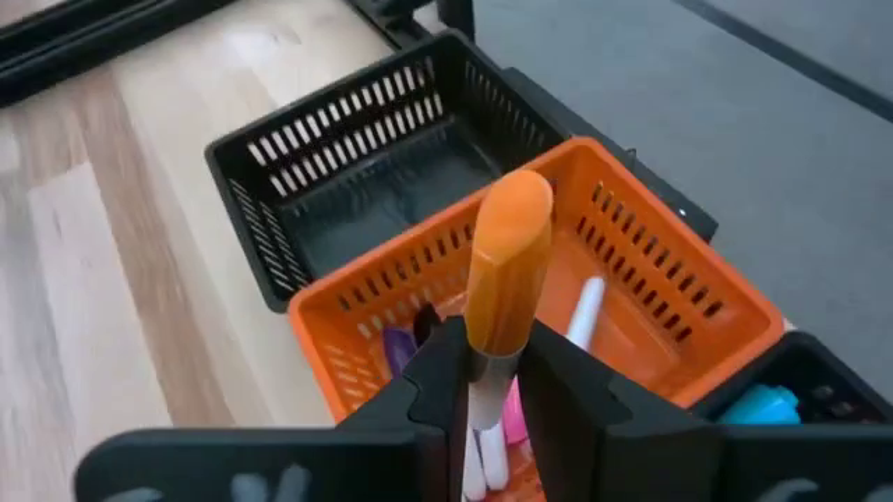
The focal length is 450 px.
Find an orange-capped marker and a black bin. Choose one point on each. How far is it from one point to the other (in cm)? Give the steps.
Orange-capped marker: pixel (512, 229), depth ≈ 6.9 cm
Black bin: pixel (364, 158), depth ≈ 28.1 cm
Difference across the image ≈ 8.3 cm
Depth difference = 28.1 − 6.9 = 21.2 cm
Straight-line distance = √(difference across the image² + depth difference²) = √(8.3² + 21.2²) = 22.8 cm
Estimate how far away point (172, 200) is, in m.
0.290
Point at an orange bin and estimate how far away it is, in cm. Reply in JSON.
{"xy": [689, 322], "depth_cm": 19.5}
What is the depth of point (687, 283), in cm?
19.1
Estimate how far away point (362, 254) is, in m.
0.255
